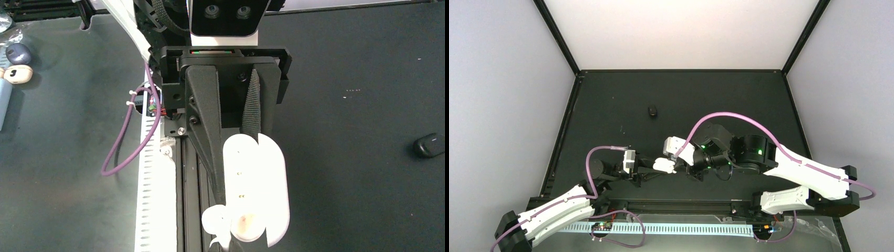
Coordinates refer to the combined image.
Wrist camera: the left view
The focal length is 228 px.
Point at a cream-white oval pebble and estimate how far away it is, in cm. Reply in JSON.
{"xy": [18, 74], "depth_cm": 51.4}
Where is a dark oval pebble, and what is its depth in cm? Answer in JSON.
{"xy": [18, 52], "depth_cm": 53.3}
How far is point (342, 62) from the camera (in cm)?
53.1
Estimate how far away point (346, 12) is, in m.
0.605
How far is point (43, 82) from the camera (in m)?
0.525
